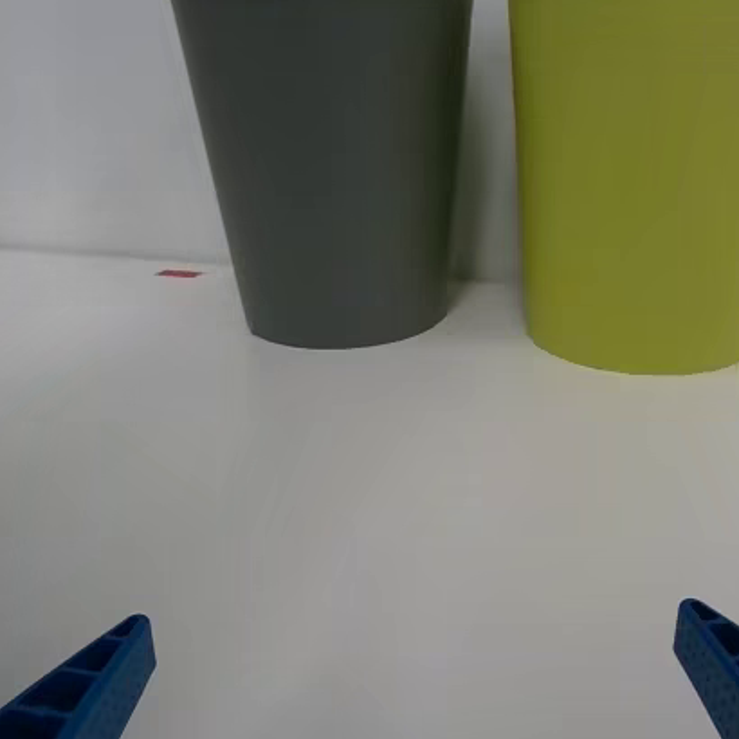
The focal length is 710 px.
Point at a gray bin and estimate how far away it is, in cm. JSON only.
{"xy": [330, 154], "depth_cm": 43.2}
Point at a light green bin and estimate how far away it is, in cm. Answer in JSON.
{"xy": [671, 154], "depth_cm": 37.9}
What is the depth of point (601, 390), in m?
0.43
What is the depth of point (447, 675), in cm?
23.7
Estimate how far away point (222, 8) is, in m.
0.39
